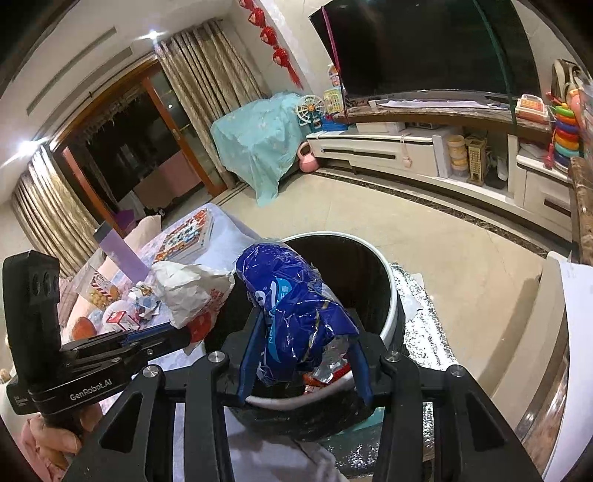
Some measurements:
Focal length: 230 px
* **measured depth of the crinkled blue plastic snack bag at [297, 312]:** 9.5 cm.
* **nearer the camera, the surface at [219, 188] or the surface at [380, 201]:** The surface at [380, 201].
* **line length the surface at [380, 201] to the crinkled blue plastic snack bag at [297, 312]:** 121.4 cm.
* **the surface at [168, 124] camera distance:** 204.9 cm.
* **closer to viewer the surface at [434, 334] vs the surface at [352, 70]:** The surface at [434, 334].
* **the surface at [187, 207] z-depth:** 300.5 cm.
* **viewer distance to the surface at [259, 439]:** 15.9 cm.
